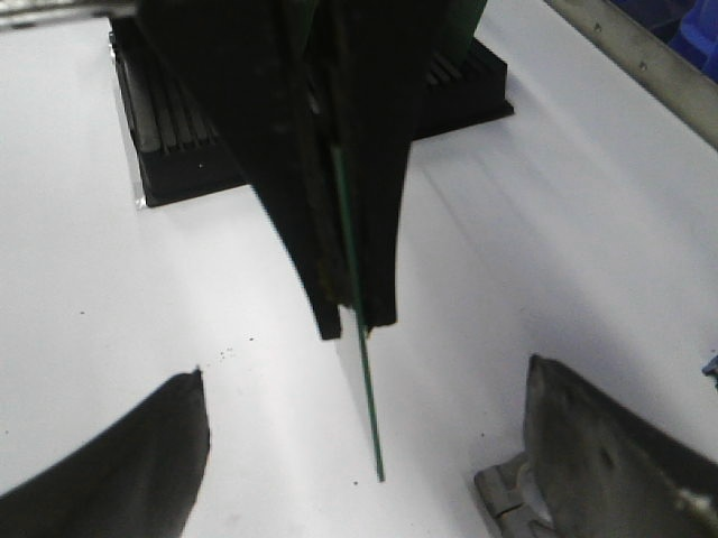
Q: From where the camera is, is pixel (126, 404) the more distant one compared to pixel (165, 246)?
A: no
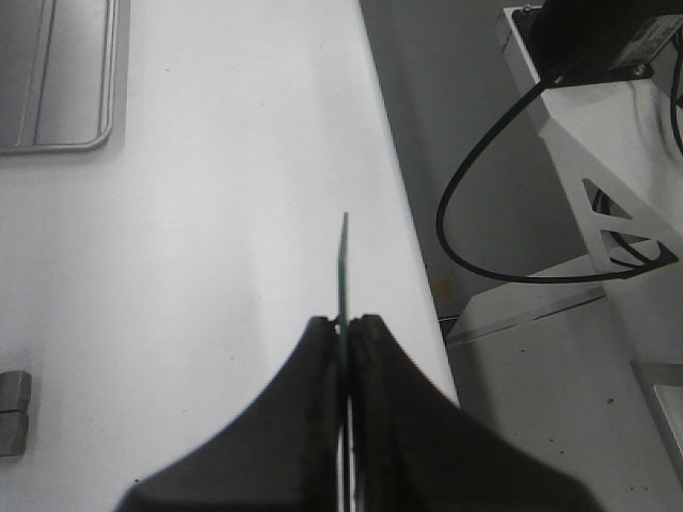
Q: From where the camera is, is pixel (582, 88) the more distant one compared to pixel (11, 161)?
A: yes
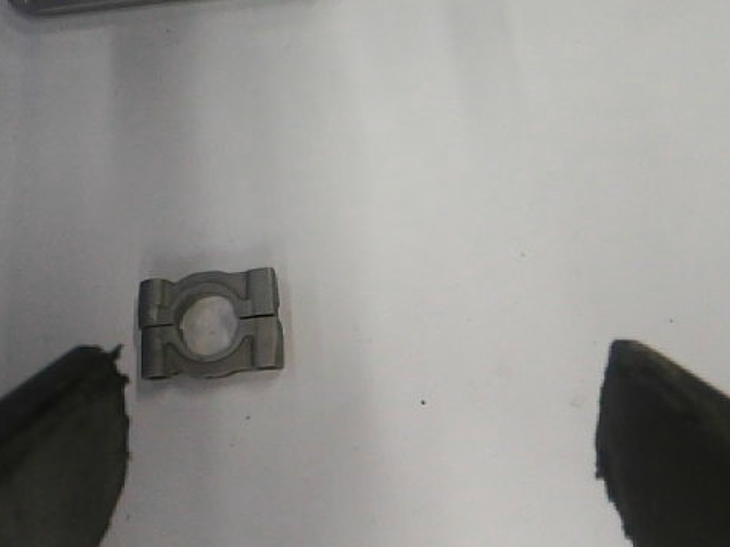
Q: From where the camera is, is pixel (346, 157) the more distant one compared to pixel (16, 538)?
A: yes
